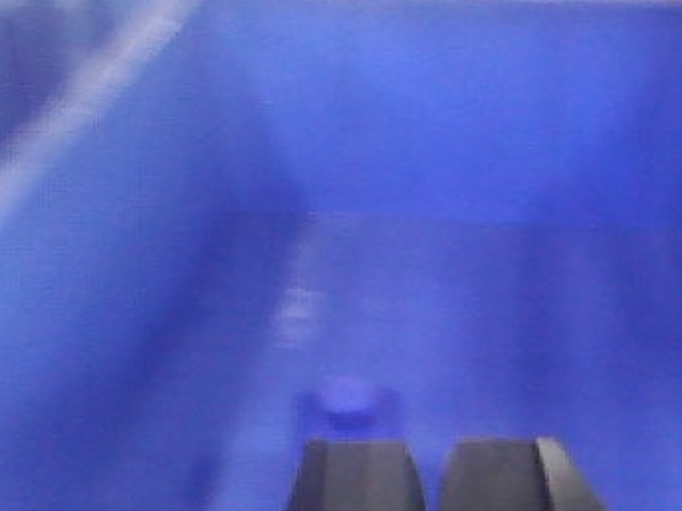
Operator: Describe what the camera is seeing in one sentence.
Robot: A blurry view into a bin with a small round-topped object on its floor, just beyond the tips of the gripper.
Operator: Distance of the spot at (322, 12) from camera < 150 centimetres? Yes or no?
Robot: yes
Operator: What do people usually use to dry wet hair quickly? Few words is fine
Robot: A hair dryer
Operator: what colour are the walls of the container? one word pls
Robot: Blue
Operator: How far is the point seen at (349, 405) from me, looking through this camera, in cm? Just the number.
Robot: 41.0
